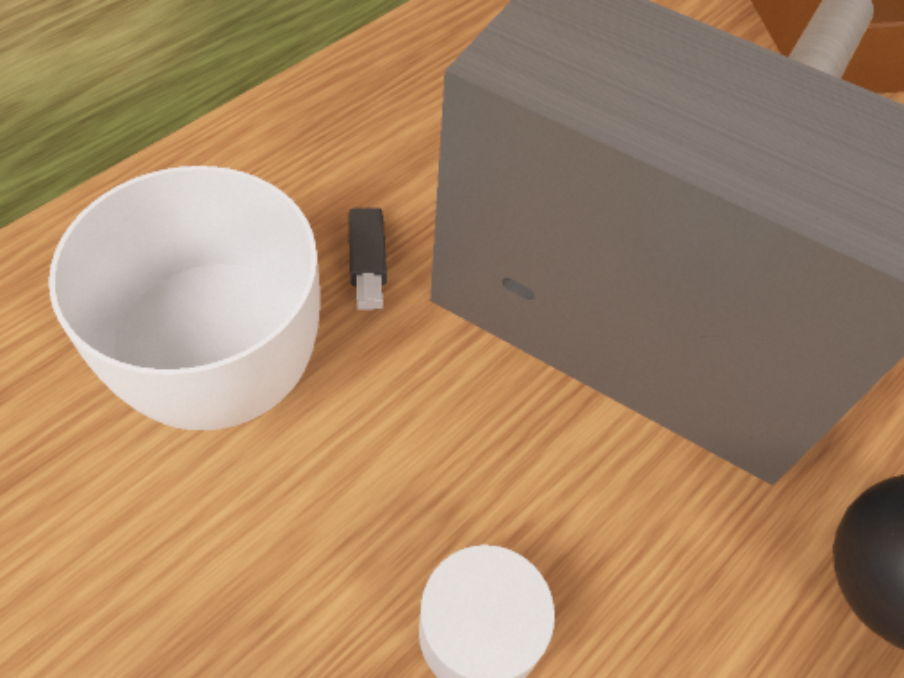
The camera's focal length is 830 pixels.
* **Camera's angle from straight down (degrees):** 32 degrees
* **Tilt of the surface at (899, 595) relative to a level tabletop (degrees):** 64 degrees
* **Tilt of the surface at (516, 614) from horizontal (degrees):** 0 degrees
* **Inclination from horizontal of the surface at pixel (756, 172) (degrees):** 0 degrees
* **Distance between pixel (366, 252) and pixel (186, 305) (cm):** 8.7 cm
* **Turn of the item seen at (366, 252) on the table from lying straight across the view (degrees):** 85 degrees
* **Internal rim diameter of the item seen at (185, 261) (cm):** 9.8 cm
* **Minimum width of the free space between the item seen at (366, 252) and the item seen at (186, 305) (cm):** 2.0 cm
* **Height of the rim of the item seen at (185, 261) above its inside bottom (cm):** 5.8 cm
